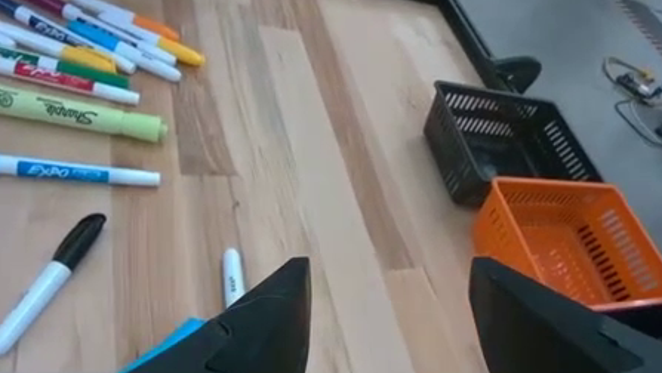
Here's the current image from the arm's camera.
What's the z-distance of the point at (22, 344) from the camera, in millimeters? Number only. 241
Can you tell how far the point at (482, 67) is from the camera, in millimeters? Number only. 571
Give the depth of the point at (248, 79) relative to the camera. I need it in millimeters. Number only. 417
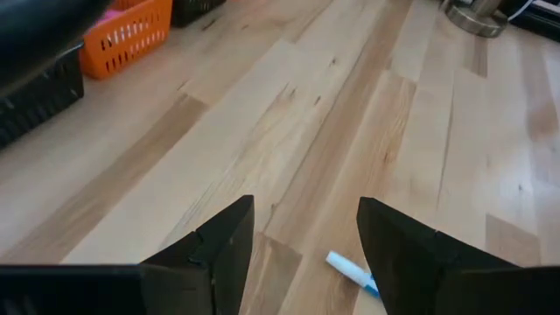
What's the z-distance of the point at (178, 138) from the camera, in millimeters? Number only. 238
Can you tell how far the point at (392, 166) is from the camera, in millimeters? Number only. 260
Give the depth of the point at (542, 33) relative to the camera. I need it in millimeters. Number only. 492
